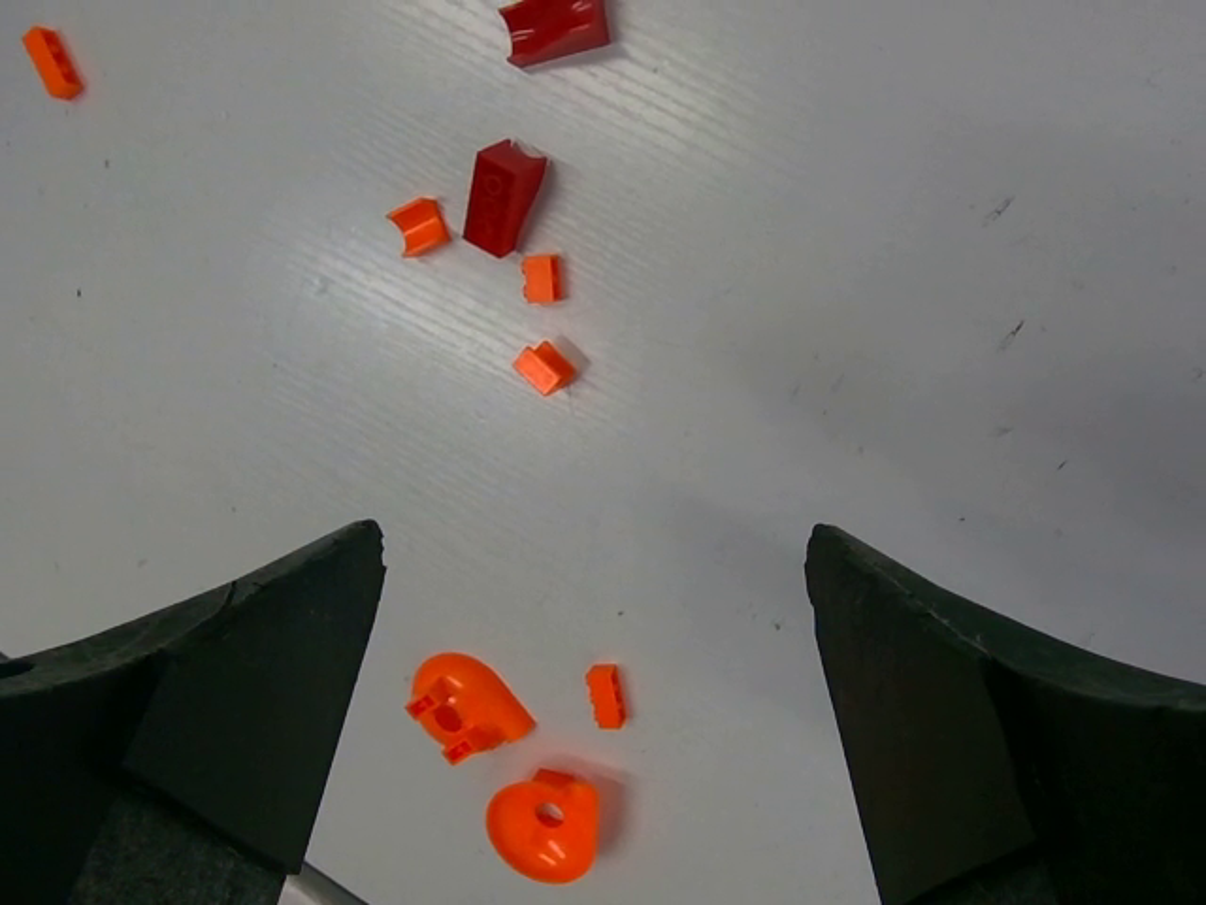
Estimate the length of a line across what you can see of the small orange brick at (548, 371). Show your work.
Actual size: about 1.8 cm
Endpoints: (525, 348), (563, 386)
Apparent size = sqrt((563 - 525)^2 + (386 - 348)^2) = 54 px
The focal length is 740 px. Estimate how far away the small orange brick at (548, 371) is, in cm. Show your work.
Distance from the camera = focal length * actual size / apparent size = 740 * 1.8 / 54 = 24.7 cm
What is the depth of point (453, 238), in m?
0.26
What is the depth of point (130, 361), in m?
0.32
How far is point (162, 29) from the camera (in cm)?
27.4
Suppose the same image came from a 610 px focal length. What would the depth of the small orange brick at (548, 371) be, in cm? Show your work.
Distance from the camera = focal length * actual size / apparent size = 610 * 1.8 / 54 = 20.3 cm
